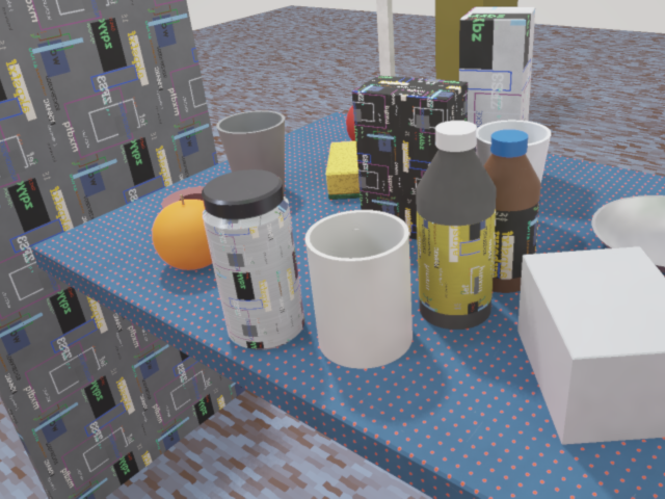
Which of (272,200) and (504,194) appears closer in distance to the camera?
(272,200)

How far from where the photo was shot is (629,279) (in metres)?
0.44

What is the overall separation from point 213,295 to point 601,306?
34.6 centimetres

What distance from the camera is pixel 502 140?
1.671 feet

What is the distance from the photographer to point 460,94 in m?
0.60

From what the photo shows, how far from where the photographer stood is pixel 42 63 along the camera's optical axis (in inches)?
40.75

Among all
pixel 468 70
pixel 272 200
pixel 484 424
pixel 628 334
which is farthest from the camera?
pixel 468 70

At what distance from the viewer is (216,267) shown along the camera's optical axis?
496 mm

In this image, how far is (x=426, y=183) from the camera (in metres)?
0.48

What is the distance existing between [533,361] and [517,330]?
0.157 feet

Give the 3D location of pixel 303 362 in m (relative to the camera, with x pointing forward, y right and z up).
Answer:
(0.508, -0.023, -0.089)

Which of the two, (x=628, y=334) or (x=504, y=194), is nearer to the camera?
(x=628, y=334)

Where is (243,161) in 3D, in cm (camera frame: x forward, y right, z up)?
(74.0, -10.2, 10.1)

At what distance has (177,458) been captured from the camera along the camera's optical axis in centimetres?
144.8

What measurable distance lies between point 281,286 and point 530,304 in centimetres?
18.9

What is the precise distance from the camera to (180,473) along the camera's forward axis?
141.1 centimetres

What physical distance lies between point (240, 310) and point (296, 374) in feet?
0.22
